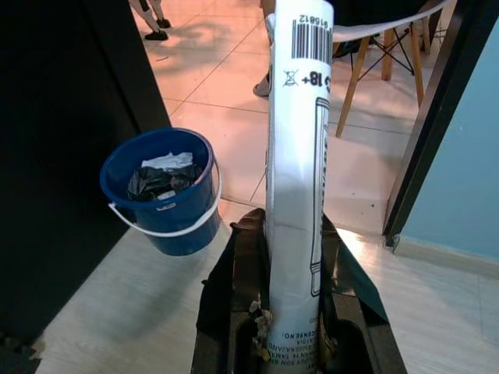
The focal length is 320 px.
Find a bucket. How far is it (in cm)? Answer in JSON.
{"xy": [181, 224], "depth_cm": 80.0}
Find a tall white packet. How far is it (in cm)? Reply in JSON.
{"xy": [302, 46], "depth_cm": 6.6}
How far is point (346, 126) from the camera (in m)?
1.268
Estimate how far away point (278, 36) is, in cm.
6.6
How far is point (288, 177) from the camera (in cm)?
6.7
